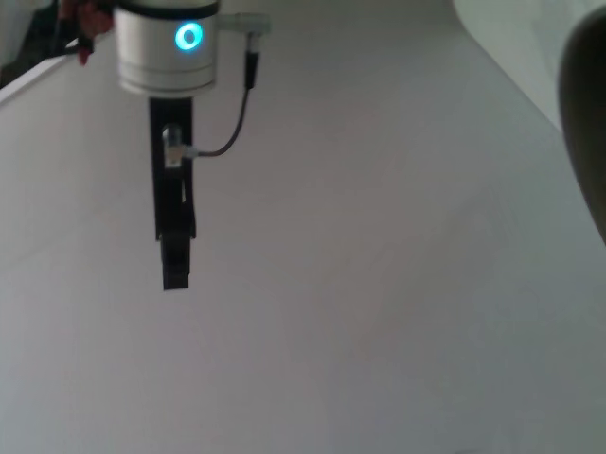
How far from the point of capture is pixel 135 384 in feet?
1.66

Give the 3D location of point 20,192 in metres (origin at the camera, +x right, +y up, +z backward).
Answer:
(-0.273, 0.037, -0.577)

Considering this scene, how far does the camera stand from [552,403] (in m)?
0.44

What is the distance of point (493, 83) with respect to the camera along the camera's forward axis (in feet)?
1.80

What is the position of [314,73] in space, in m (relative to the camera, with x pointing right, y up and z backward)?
(0.018, 0.155, -0.573)

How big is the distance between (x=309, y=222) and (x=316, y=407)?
16.2 centimetres

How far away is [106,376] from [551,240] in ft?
1.32

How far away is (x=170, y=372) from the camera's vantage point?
1.661 ft

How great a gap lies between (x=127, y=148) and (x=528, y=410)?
428 mm

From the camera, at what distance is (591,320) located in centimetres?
45.8

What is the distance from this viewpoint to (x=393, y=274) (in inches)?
19.87

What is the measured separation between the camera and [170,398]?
0.50m

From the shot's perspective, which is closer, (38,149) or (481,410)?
(481,410)

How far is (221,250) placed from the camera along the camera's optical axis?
53.2 centimetres

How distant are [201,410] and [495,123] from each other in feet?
1.21

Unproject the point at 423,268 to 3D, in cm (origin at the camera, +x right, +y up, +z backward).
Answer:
(11.1, -3.4, -50.3)

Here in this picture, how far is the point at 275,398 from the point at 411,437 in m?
0.12

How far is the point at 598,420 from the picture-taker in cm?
42.6

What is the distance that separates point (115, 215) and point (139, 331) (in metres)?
0.12
